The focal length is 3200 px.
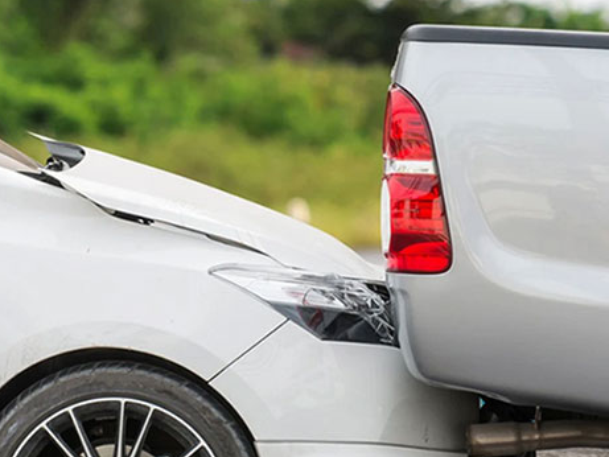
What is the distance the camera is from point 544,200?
799 centimetres

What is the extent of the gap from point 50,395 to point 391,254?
96 centimetres

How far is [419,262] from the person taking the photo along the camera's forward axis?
8183 mm

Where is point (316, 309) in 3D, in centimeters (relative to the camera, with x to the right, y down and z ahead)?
(3, 21, 830)

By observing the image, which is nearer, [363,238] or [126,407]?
[126,407]

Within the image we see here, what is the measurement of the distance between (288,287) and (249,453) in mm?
494

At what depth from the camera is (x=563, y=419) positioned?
8.60 m

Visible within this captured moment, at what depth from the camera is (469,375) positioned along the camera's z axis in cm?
814

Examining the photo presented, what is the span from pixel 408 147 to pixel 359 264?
4.60 feet

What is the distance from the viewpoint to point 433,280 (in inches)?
321

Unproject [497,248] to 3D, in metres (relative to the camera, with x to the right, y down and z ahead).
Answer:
(0.49, 0.05, 8.05)

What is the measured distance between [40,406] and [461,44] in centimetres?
141

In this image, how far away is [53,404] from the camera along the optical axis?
811 centimetres

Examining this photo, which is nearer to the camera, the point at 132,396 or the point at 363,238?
the point at 132,396

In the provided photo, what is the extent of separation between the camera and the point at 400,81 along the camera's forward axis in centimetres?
827

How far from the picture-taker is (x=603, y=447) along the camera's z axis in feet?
28.1

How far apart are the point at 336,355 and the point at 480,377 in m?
0.37

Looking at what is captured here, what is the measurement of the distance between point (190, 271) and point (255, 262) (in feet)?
1.07

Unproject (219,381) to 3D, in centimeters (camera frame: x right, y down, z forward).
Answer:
(-21, 39, 808)

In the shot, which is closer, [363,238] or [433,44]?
[433,44]

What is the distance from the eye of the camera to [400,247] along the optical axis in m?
8.23
